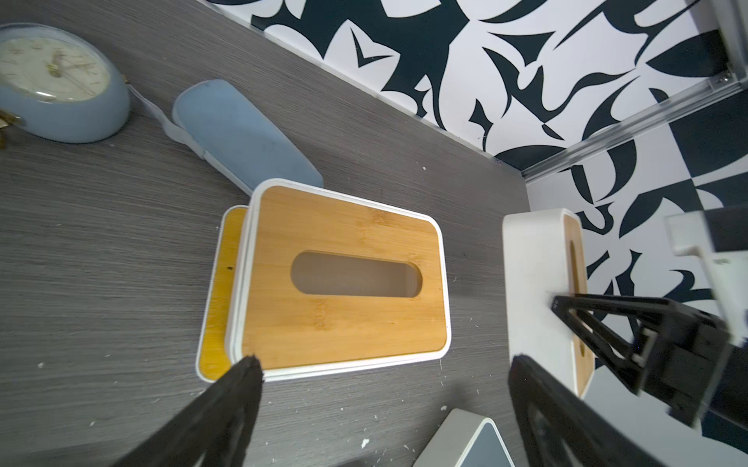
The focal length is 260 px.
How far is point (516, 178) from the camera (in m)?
0.748
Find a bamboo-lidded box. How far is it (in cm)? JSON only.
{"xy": [341, 300], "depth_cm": 19.4}
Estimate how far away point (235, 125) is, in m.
0.297
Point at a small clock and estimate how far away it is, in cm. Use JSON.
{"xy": [74, 112], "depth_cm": 22.2}
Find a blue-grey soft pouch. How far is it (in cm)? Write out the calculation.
Pixel: (222, 125)
Endpoints: (206, 160), (253, 105)
Apparent size = √((253 − 206)² + (160 − 105)²) = 72 px
Actual size ≈ 8.2 cm
Distance = focal length × actual size / apparent size = 260 × 8.2 / 72 = 29.6 cm
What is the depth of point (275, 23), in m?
0.419
